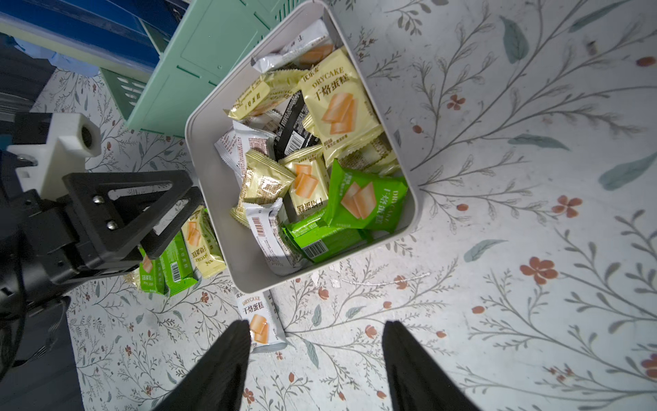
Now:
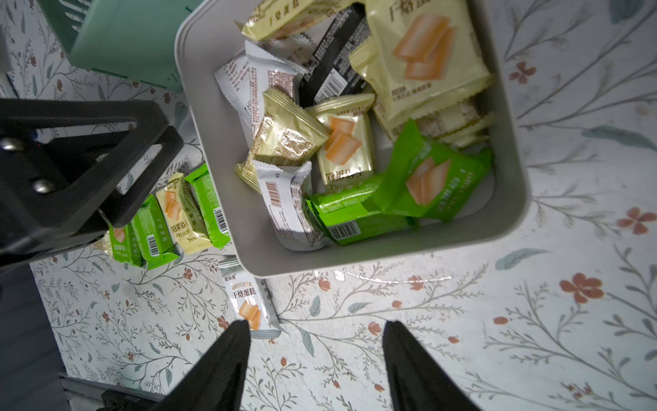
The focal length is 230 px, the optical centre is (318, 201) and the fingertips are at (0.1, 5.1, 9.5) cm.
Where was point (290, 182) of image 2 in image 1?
[268, 214]
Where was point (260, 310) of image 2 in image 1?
[268, 323]
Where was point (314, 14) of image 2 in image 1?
[276, 99]
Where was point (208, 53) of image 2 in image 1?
[209, 131]
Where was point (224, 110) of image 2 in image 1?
[222, 169]
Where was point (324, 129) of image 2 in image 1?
[291, 173]
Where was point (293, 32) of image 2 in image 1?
[266, 110]
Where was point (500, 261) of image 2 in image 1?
[467, 253]
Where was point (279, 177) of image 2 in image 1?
[260, 212]
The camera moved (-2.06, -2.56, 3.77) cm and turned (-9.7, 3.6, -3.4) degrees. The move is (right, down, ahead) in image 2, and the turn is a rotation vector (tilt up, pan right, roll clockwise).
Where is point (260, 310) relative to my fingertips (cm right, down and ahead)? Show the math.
In image 1: (268, 323)
Lens distortion: small
Without the rotation = (268, 323) rotated by (9.7, -3.6, 3.4) degrees = (251, 275)
Disparity in y = 275 - 310 = -35 px
Pixels from centre = 275 - 201 = 74 px
Depth = (focal length * move down - pixels from centre * move ahead) / disparity = (230 * (-2.56) - 74 * 3.77) / (-35) = (-588.8 - 278.98) / (-35) = -867.78 / (-35) = 24.8 cm
Right of the camera ~ -6.2 cm
Down from the camera ~ 11.0 cm
From the fingertips = (right, down, depth) - fingertips = (-6.2, 11.0, 24.8) - (0.1, 5.1, 9.5) = (-6.3, 5.9, 15.3) cm
Would the fingertips close on that exact spot? no
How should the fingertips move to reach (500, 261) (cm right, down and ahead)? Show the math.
In image 1: (467, 253)
Lens distortion: small
Without the rotation = (467, 253) rotated by (9.7, -3.6, 3.4) degrees = (442, 220)
Disparity in x = 442 - 500 = -58 px
Pixels from centre = 442 - 318 = 124 px
Depth = (focal length * move right - pixels from centre * move ahead) / disparity = (230 * (-2.06) - 124 * 3.77) / (-58) = (-473.8 - 467.48) / (-58) = -941.28 / (-58) = 16.2 cm
Right of the camera ~ 12.9 cm
Down from the camera ~ 4.0 cm
From the fingertips = (right, down, depth) - fingertips = (12.9, 4.0, 16.2) - (0.1, 5.1, 9.5) = (12.8, -1.1, 6.7) cm
Would the fingertips close on that exact spot? no
